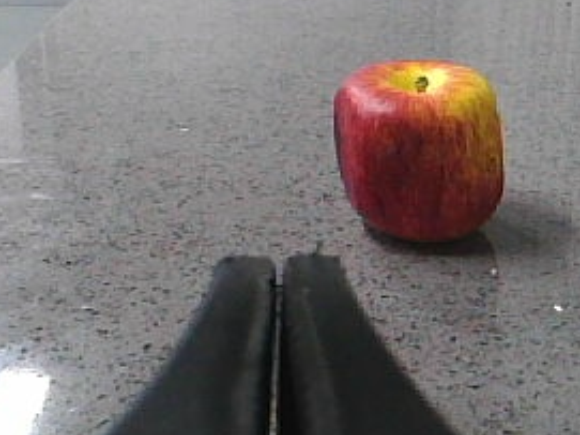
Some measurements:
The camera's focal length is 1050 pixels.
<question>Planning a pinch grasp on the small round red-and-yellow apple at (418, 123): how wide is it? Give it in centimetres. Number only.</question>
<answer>6.6</answer>
